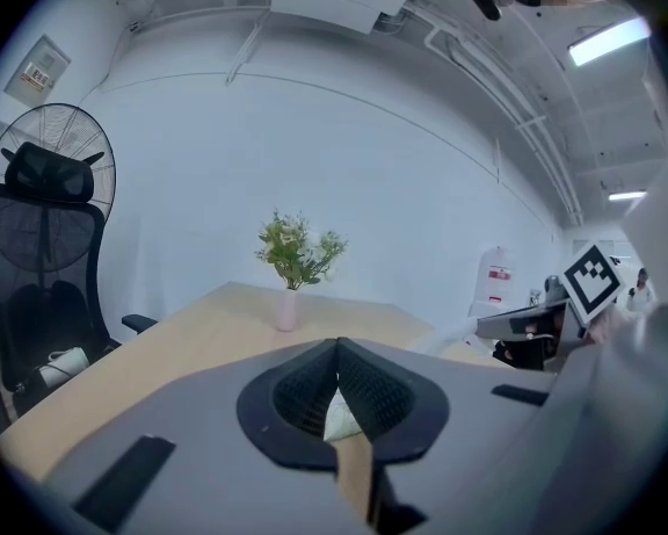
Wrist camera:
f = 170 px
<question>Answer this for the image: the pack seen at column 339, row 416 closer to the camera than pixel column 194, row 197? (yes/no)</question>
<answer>Yes.</answer>
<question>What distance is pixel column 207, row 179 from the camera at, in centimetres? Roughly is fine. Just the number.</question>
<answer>78</answer>
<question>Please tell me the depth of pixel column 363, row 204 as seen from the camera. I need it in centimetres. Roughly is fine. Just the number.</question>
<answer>99</answer>
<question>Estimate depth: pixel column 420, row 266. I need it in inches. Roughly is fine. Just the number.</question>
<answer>45</answer>
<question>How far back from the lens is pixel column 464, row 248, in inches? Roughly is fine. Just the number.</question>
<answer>48</answer>
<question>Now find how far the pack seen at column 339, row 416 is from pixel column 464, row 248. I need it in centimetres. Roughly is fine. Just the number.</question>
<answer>153</answer>
